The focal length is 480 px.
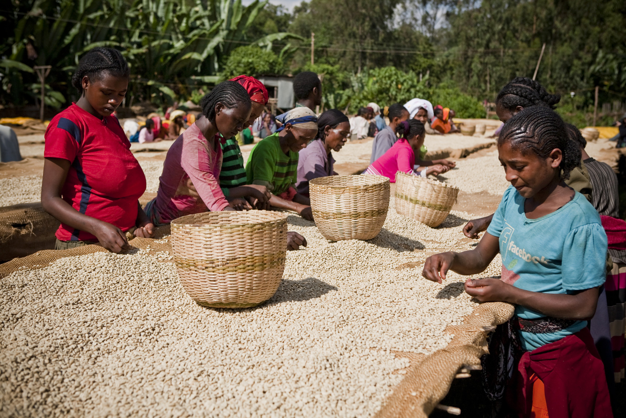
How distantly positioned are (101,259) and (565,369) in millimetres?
2229

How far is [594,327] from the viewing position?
2.27 m

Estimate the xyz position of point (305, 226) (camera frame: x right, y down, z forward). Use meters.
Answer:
(-0.06, 0.14, 3.86)

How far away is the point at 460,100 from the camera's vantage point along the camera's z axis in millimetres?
21750

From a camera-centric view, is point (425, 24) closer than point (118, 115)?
No

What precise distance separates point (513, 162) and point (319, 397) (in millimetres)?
1114

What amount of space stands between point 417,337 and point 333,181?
1840mm

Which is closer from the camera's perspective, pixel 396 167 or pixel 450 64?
pixel 396 167

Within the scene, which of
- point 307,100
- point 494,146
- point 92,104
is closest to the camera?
point 92,104

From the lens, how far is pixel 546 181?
1.81m

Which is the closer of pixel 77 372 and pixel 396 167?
pixel 77 372

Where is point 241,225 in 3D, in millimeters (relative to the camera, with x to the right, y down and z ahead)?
(-298, 71, 1997)

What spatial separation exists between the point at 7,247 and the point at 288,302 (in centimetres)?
278

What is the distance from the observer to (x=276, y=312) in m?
2.19

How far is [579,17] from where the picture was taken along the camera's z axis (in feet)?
112

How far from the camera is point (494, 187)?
6488 millimetres

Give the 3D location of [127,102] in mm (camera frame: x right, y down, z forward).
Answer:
(-8052, -4615, 20719)

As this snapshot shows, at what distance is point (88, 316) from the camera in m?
2.08

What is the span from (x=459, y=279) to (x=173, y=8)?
76.2 ft

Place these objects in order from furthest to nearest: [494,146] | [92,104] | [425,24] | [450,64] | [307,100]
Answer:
[425,24], [450,64], [494,146], [307,100], [92,104]

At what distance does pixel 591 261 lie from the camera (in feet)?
5.57

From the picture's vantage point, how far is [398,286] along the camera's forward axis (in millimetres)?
2545

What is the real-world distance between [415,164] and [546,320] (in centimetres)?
467
